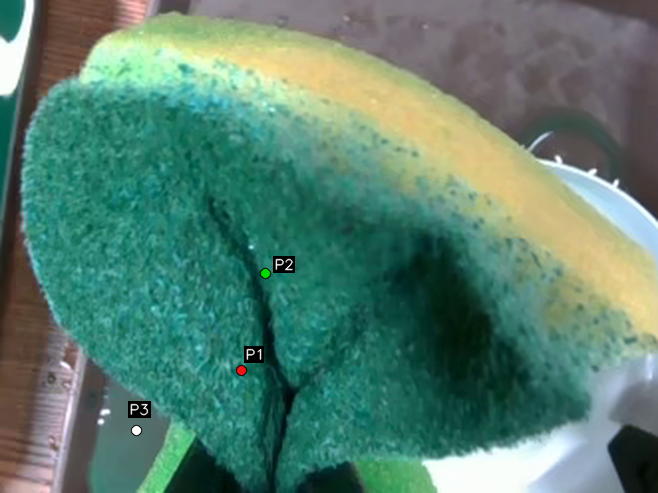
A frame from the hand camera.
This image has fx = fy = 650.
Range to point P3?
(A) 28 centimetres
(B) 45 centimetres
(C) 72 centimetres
(A)
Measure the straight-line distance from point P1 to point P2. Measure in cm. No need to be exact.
1 centimetre
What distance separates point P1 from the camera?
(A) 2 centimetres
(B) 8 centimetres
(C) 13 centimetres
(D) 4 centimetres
(B)
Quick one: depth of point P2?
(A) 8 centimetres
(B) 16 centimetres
(A)
